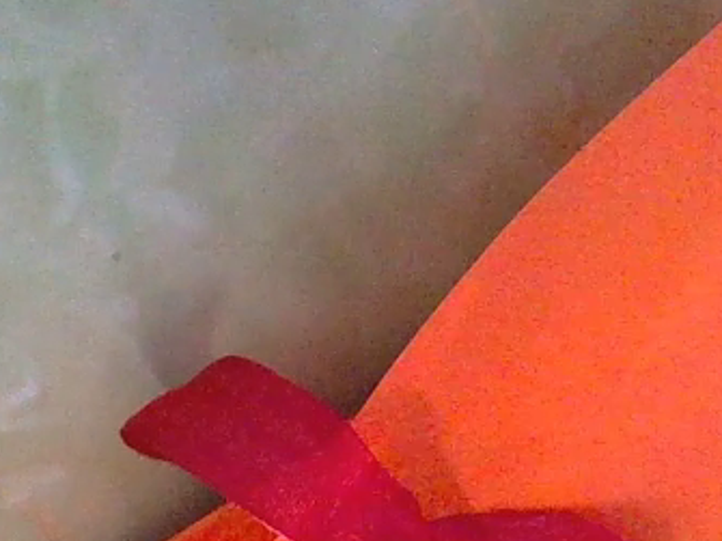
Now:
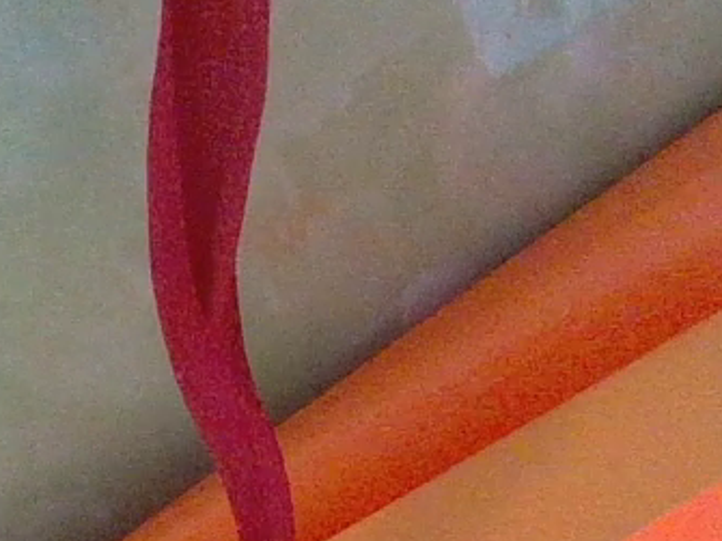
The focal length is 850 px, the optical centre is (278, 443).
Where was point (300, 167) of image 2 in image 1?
[575, 76]
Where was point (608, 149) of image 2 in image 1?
out of view
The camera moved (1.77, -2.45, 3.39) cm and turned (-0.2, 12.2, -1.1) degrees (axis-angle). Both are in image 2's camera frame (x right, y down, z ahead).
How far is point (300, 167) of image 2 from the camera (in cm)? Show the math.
In image 1: (575, 76)
Lens distortion: small
With the camera's turn undone = (575, 76) rotated by (0.2, -12.2, 1.1) degrees = (390, 95)
Parallax in x = 390 − 300 = 90 px
Pixels from centre = 390 − 278 = 112 px
Depth = (focal length × move right − pixels from centre × move ahead) ÷ parallax = (850 × 1.77 − 112 × 3.39) ÷ 90 = (1504.5 − 379.68) ÷ 90 = 1124.82 ÷ 90 = 12.5 cm
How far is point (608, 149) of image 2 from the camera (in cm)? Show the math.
In image 1: out of view, so can't triangulate
Depth ≈ 15.8 cm
